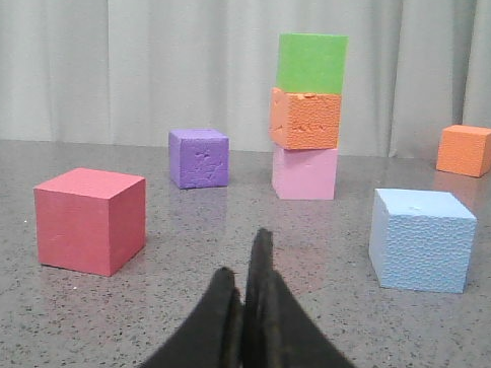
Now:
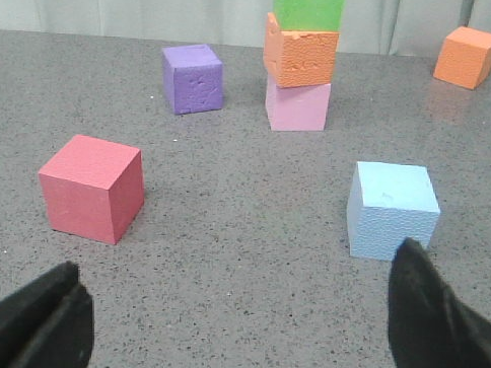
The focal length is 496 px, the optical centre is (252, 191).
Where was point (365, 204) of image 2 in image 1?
[391, 213]
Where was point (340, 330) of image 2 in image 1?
[381, 348]
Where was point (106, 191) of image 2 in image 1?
[106, 201]
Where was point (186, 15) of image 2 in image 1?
[192, 123]
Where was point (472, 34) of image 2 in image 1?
[468, 128]
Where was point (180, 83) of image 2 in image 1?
[186, 155]
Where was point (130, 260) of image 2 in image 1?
[126, 288]
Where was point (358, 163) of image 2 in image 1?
[377, 191]
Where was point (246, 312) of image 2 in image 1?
hidden
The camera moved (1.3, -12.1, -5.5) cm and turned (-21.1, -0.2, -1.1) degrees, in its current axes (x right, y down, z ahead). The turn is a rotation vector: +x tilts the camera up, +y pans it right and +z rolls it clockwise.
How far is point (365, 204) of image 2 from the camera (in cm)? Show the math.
In image 1: (391, 213)
Lens distortion: small
Without the rotation = (391, 213) rotated by (21.1, 0.2, 1.1) degrees = (402, 27)
Shift in y = 27 - 204 = -177 px
Pixels from centre = 27 - 191 = -164 px
Depth = (focal length * move down - pixels from centre * move ahead) / shift = (496 * (-12.1) - (-164) * (-5.5)) / (-177) = (-6001.6 - 902) / (-177) = -6903.6 / (-177) = 39.0 cm
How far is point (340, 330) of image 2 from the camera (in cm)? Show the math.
In image 1: (381, 348)
Lens distortion: small
Without the rotation = (381, 348) rotated by (21.1, 0.2, 1.1) degrees = (376, 163)
Shift in y = 163 - 330 = -167 px
Pixels from centre = 163 - 191 = -28 px
Depth = (focal length * move down - pixels from centre * move ahead) / shift = (496 * (-12.1) - (-28) * (-5.5)) / (-167) = (-6001.6 - 154) / (-167) = -6155.6 / (-167) = 36.9 cm
